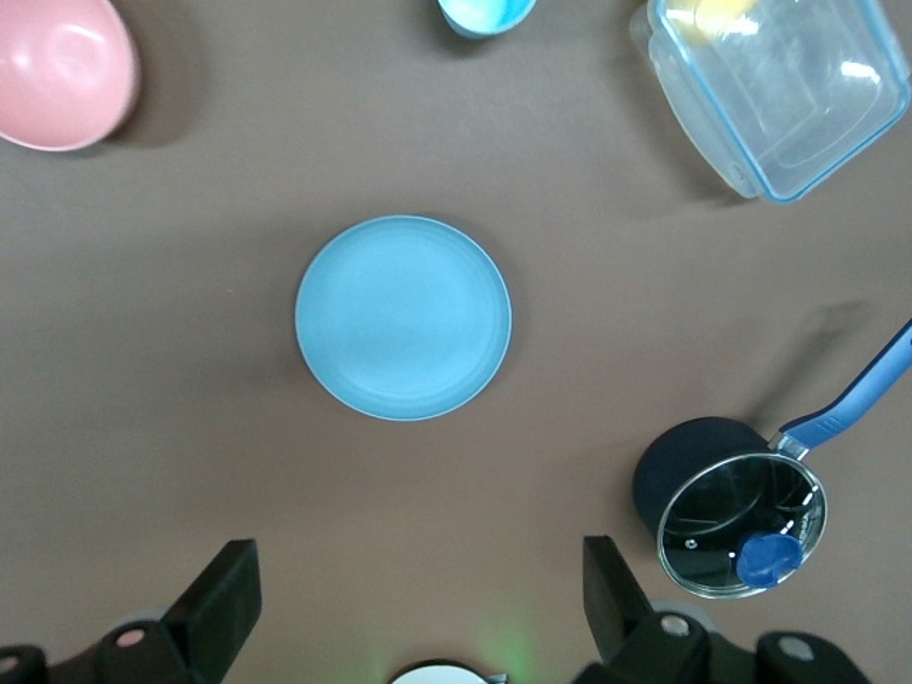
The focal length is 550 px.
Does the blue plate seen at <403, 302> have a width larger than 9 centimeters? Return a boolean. true
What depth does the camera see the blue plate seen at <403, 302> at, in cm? 53.0 centimeters
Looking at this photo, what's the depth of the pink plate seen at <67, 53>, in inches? 17.1 inches
